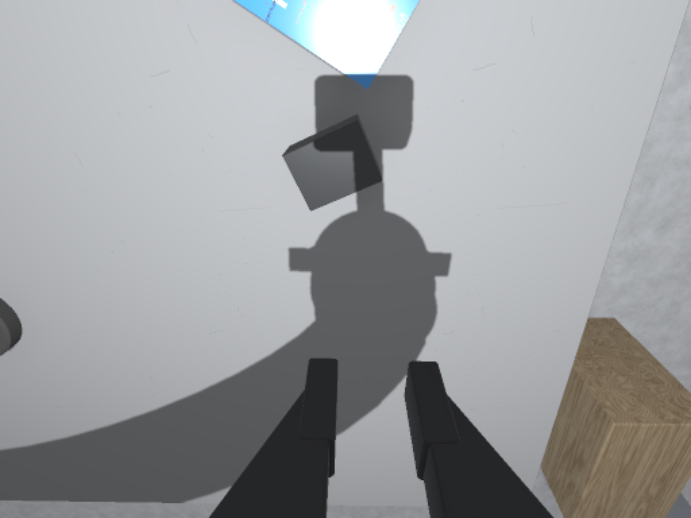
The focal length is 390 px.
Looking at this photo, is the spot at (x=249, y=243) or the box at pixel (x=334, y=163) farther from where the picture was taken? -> the spot at (x=249, y=243)
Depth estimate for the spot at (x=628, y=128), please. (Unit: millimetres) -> 336 millimetres
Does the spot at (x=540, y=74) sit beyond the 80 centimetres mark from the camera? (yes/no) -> no
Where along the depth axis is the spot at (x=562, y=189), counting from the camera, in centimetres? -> 36.2 centimetres
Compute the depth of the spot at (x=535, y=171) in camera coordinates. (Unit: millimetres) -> 355 millimetres
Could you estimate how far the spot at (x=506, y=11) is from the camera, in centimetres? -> 29.9 centimetres
